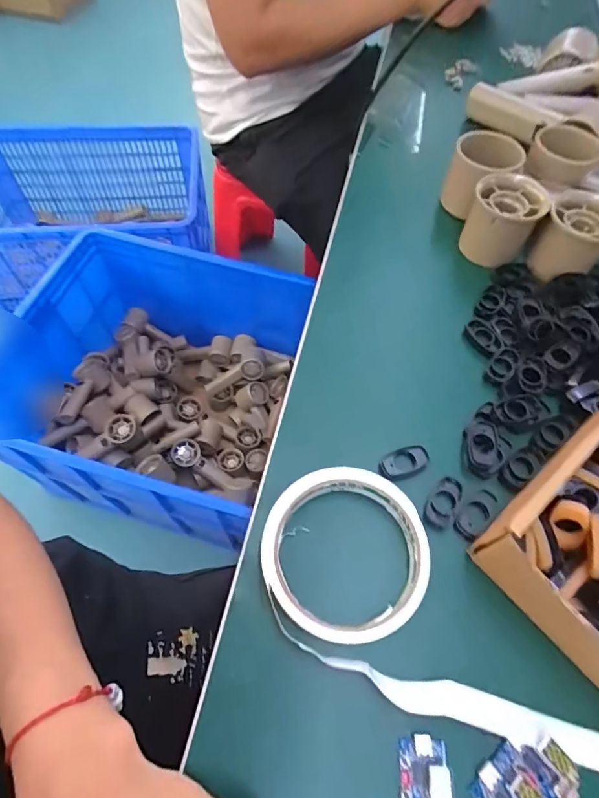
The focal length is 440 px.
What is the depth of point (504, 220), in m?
0.346
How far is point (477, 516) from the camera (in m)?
0.267
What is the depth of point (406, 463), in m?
0.282
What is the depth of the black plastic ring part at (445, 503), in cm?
27.4
